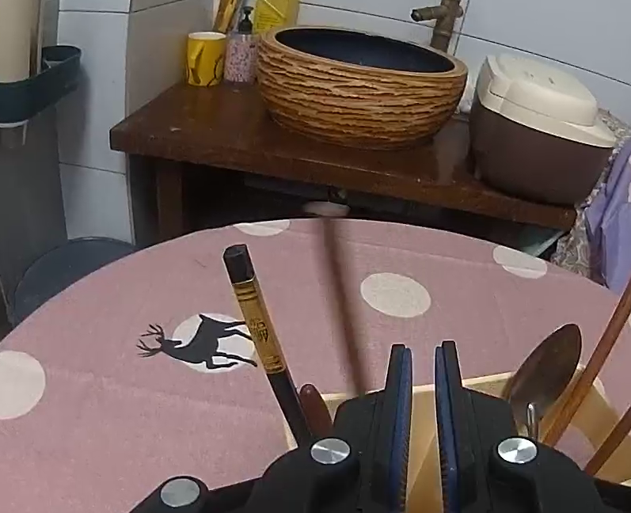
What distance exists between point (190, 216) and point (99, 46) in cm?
35.3

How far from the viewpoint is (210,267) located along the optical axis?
0.488 m

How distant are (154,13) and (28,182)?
38.0 centimetres

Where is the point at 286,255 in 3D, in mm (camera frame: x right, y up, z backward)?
(-31, 1, -521)

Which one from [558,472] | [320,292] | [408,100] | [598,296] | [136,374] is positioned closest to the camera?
[558,472]

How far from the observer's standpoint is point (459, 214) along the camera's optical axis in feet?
2.577

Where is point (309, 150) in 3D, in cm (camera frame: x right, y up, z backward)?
(-1.3, 16.6, -76.0)

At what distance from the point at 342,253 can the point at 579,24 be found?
0.888 meters

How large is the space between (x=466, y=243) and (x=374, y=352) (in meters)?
0.239

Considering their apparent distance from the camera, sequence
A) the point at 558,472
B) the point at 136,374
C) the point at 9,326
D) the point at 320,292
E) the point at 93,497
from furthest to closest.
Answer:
the point at 9,326 → the point at 320,292 → the point at 136,374 → the point at 93,497 → the point at 558,472

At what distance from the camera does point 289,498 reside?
7.1 cm

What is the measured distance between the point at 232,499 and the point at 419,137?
0.782m

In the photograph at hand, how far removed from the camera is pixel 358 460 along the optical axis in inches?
3.18

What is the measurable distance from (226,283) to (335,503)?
1.339 ft

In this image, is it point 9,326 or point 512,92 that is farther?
point 9,326

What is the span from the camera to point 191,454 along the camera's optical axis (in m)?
0.315

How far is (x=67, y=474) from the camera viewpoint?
0.282 metres

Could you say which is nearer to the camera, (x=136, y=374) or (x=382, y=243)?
(x=136, y=374)

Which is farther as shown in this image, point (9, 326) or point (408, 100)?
point (9, 326)

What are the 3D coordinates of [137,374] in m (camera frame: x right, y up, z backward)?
(-0.147, -0.094, -0.366)

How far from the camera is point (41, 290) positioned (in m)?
0.781

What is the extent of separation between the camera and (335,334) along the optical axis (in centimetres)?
43.0

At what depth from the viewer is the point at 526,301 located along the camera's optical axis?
1.628 ft
